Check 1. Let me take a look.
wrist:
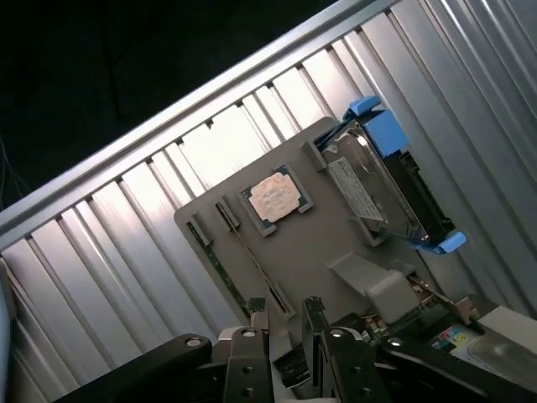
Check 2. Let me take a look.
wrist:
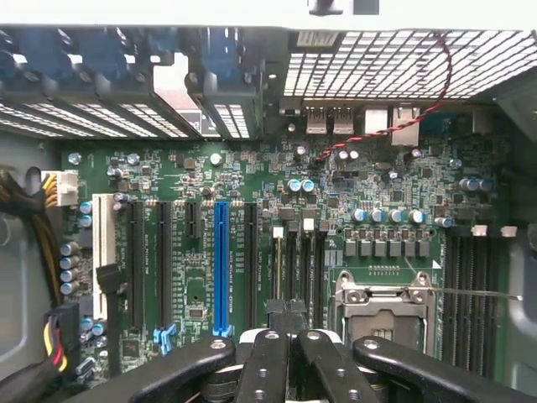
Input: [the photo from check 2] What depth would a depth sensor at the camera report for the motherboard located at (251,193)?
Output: around 23.9 cm
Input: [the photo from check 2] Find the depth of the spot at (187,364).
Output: around 8.8 cm
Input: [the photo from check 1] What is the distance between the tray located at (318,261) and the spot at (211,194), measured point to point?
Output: around 13.9 cm
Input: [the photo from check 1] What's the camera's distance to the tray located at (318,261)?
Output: around 36.3 cm
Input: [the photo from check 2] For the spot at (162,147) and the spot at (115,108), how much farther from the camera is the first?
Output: around 9.1 cm
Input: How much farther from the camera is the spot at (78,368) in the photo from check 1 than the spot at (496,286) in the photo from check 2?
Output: 12.5 cm
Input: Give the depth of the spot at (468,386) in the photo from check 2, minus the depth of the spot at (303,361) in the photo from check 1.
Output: -22.5 cm
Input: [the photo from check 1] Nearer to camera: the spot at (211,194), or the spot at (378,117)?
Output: the spot at (378,117)
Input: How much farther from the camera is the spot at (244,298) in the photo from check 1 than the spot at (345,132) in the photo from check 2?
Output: 14.0 cm
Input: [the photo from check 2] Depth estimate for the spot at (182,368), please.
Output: around 8.6 cm
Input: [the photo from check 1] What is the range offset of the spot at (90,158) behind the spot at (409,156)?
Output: around 14.3 cm
